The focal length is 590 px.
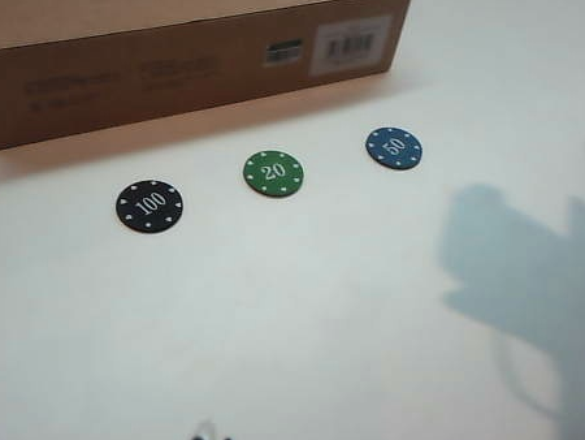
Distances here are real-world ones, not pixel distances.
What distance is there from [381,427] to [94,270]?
0.17 m

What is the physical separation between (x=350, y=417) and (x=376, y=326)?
0.174ft

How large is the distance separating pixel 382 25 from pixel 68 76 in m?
0.22

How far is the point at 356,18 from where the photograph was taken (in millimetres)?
408

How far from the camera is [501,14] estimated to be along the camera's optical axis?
537 millimetres

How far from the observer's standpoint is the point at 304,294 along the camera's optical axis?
0.32 meters

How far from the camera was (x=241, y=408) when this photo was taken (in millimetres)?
275

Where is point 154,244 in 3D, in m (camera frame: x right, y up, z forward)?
(-0.077, -0.013, 0.326)

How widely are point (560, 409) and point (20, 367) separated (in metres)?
0.26

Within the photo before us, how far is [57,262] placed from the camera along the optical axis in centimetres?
31.0

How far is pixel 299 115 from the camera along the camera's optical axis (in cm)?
41.4

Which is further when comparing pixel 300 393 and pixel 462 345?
pixel 462 345

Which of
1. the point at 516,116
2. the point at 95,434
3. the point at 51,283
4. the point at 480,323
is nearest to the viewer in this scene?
the point at 95,434

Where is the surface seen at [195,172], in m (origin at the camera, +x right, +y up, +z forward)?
(-0.060, 0.030, 0.365)

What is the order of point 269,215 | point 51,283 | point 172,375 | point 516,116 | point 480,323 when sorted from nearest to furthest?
point 172,375
point 51,283
point 480,323
point 269,215
point 516,116

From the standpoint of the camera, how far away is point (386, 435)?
277mm

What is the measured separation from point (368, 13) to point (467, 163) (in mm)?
123

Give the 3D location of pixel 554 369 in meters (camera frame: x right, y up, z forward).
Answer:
(0.136, -0.077, 0.313)

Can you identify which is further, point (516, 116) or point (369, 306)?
point (516, 116)

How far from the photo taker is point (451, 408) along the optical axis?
29.1 centimetres

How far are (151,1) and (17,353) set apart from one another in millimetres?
217

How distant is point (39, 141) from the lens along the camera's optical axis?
362mm

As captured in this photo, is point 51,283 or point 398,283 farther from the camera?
point 398,283
